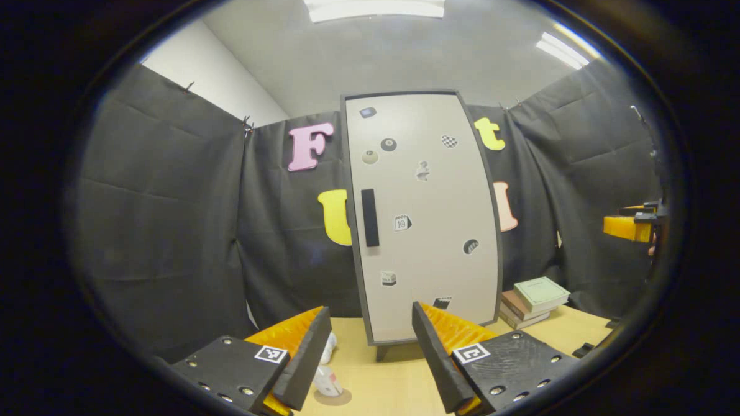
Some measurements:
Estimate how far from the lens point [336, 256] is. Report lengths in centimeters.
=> 73.3
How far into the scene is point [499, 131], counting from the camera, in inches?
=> 26.6
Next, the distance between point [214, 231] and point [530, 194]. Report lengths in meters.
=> 1.365
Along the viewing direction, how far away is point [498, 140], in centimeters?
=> 67.2
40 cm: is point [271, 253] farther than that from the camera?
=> yep
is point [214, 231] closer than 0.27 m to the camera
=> nope
